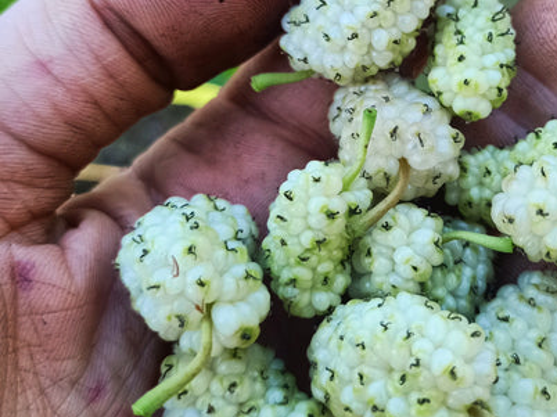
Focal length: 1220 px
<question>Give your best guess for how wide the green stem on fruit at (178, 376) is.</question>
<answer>~0.2 cm.</answer>
